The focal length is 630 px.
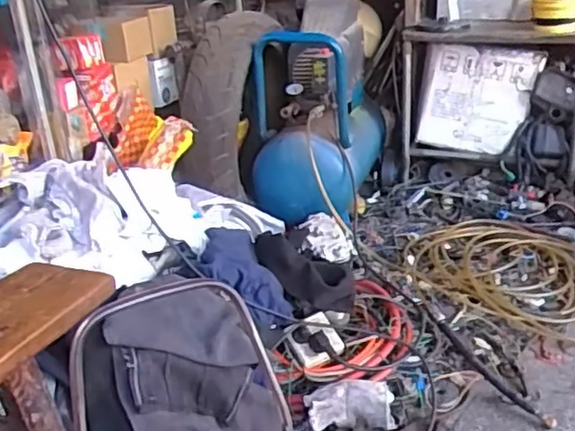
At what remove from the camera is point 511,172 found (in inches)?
69.92

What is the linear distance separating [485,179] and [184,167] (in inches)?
34.11

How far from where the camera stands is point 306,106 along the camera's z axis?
1.59m

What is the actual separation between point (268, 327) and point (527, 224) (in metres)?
0.85

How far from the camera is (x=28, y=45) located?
1.13 meters

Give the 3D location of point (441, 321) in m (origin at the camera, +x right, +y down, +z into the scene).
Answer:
(0.307, 0.211, 1.237)

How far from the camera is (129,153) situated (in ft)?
4.43

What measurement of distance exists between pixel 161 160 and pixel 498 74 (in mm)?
984

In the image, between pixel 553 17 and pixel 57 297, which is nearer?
pixel 57 297

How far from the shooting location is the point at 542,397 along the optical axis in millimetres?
1103

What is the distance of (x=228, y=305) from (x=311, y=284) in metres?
0.24

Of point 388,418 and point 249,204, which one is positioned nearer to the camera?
point 388,418

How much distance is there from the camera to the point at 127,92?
1.39m

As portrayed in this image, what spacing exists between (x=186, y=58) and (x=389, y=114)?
0.86 metres

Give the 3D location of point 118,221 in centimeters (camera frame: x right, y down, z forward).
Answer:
(-28.5, 1.0, 107.1)

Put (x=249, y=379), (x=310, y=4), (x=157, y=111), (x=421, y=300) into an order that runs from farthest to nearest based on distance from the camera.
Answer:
(x=310, y=4) > (x=157, y=111) > (x=421, y=300) > (x=249, y=379)

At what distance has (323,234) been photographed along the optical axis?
1.47 meters

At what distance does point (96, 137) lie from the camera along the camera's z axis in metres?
1.31

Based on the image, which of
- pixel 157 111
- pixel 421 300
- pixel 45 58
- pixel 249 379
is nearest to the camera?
pixel 249 379

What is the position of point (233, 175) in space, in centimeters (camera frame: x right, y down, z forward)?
(-12.9, -9.6, 150.0)

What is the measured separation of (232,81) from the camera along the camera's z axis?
1460mm

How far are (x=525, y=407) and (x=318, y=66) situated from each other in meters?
0.91

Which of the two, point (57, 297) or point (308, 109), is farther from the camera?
point (308, 109)
